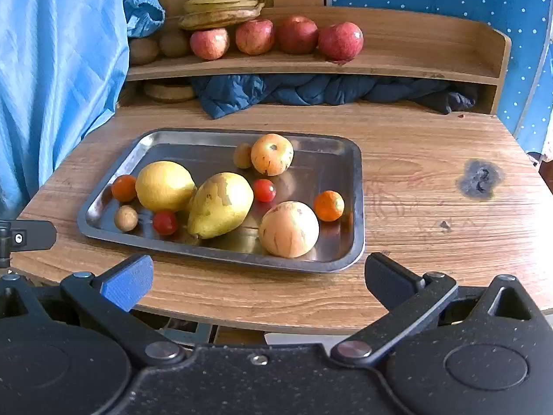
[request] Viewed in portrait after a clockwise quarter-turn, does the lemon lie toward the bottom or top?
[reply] Top
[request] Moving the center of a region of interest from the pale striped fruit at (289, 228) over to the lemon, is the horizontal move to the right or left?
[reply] Left
